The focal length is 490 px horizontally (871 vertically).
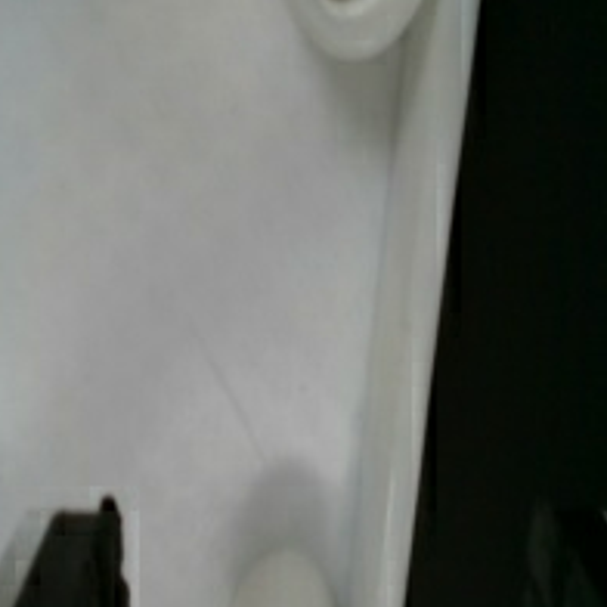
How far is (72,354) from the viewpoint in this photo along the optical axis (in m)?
0.132

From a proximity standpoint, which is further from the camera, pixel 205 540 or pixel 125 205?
pixel 205 540

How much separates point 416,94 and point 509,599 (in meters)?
0.100

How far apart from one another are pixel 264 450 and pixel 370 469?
0.100 ft

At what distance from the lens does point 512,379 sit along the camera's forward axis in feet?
0.478

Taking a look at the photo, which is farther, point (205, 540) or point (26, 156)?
point (205, 540)

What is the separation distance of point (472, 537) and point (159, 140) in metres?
0.115

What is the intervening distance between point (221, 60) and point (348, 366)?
0.058 m

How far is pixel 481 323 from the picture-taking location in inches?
5.56

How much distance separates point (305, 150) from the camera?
5.00 inches

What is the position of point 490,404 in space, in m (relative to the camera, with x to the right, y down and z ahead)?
(0.055, 0.017, 0.147)

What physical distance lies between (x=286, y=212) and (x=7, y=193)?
71 mm

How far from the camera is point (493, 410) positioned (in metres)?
0.147

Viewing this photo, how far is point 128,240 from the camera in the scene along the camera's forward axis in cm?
12.7

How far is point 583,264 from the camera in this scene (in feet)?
0.460

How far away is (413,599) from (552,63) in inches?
3.86

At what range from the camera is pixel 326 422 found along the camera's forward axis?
142 mm

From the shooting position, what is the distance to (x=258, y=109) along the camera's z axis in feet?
0.407

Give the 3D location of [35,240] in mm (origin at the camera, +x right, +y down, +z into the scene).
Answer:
(-69, -9, 125)

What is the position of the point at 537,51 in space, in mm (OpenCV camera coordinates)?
(60, -37, 127)
